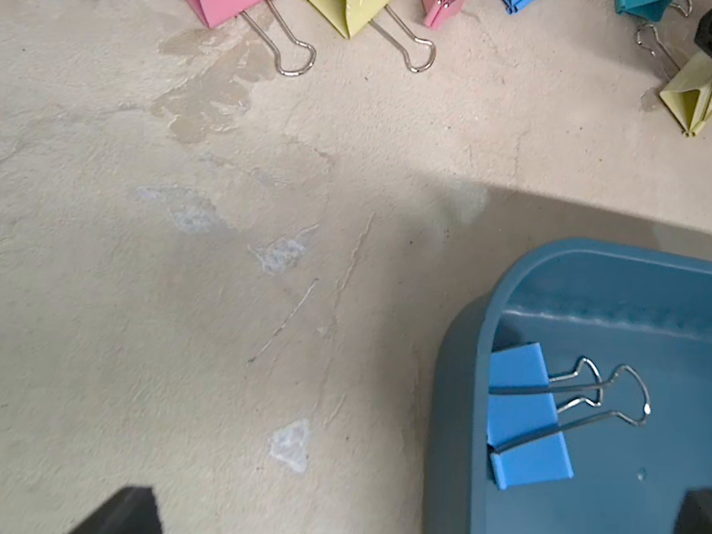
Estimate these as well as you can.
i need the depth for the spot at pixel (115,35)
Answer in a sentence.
The spot at pixel (115,35) sits 23.0 cm from the camera.
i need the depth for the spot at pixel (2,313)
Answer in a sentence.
The spot at pixel (2,313) sits 20.3 cm from the camera.
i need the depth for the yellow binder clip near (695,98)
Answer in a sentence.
The yellow binder clip near (695,98) sits 30.6 cm from the camera.
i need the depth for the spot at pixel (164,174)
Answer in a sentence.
The spot at pixel (164,174) sits 22.5 cm from the camera.
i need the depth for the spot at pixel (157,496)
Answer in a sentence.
The spot at pixel (157,496) sits 20.5 cm from the camera.
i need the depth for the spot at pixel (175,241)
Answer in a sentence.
The spot at pixel (175,241) sits 22.1 cm from the camera.
